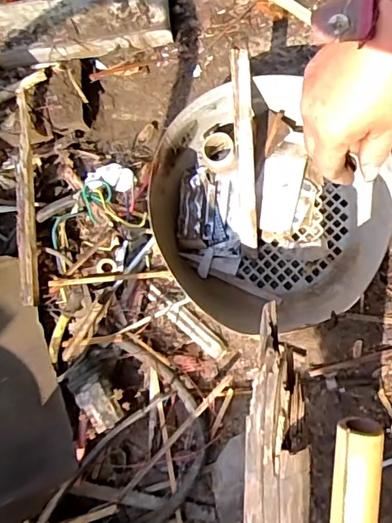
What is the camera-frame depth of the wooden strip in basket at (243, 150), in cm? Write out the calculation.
Opposite edges: (240, 47), (248, 253)
True span across the view ≈ 19.3 cm
Apparent span = √((248 - 240)² + (253 - 47)²) = 206 px
Focal length ≈ 500 px
Distance from the camera = focal length × true span / apparent span = 500 × 19.3 / 206 = 46.8 cm
